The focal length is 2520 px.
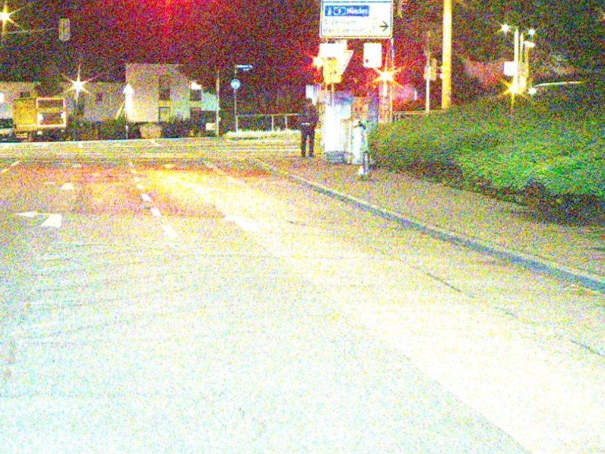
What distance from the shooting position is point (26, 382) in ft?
45.0

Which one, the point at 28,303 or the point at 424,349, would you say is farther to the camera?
the point at 28,303

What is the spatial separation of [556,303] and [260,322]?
3.79 metres

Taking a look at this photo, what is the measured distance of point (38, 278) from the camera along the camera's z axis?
21.8m

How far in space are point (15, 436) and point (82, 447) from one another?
0.52 meters

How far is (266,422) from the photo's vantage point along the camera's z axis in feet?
40.0

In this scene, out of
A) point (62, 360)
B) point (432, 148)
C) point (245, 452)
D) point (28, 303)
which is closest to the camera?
point (245, 452)

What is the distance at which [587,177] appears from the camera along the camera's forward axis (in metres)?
40.0

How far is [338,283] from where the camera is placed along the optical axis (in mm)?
22327

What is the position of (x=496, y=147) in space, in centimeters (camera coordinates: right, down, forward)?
(412, -169, 5382)

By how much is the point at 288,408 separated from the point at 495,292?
896cm

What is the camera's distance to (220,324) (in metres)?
17.6

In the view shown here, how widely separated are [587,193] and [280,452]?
2876 cm

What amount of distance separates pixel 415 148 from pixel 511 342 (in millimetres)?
42986

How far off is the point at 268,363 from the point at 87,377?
1.43 meters

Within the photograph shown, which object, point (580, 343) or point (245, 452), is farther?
point (580, 343)

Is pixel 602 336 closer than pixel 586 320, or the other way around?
pixel 602 336

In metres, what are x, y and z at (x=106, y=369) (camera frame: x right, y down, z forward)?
(-1.13, 0.82, 14.57)

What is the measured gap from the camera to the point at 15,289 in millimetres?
20146

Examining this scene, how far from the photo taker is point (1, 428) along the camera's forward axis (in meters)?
11.8

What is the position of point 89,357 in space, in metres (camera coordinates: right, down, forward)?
(-1.28, 0.78, 15.22)

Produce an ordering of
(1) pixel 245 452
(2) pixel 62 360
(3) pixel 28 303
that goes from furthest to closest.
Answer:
(3) pixel 28 303 > (2) pixel 62 360 > (1) pixel 245 452

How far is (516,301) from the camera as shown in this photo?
20743 millimetres
